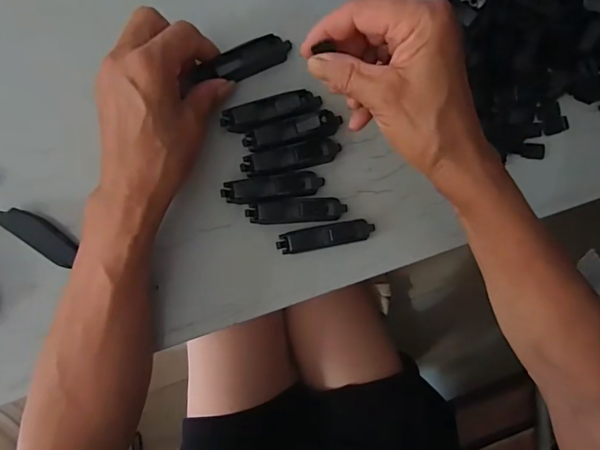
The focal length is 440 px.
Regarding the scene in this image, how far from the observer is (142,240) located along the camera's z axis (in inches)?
11.68

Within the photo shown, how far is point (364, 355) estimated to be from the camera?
0.470m

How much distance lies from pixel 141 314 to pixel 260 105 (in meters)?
0.174

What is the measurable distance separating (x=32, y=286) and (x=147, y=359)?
10.5cm

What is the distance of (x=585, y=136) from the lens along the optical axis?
14.31 inches

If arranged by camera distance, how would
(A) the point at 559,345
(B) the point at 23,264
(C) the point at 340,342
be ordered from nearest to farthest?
1. (A) the point at 559,345
2. (B) the point at 23,264
3. (C) the point at 340,342

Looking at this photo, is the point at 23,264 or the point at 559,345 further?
the point at 23,264

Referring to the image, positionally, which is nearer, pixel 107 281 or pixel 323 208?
pixel 107 281

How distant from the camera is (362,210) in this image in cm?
35.1

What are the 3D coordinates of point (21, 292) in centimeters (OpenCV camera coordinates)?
(-20.9, 5.3, 34.5)

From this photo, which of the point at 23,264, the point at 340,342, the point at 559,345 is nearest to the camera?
the point at 559,345

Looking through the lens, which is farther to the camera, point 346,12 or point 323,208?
point 323,208

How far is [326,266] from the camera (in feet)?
1.133

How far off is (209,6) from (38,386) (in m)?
0.293

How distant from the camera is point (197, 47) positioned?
0.311m

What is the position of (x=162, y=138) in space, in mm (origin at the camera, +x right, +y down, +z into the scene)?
(-85, -52, 289)

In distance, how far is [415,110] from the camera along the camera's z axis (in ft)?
0.792

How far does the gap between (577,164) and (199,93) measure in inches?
11.89

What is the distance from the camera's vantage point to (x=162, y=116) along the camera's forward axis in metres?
0.287

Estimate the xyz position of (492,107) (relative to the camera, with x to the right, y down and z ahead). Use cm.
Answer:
(15.2, -9.1, 35.1)

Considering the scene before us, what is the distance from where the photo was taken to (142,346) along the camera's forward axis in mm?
319

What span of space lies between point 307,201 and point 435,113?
0.437 ft

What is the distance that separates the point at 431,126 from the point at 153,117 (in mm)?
166
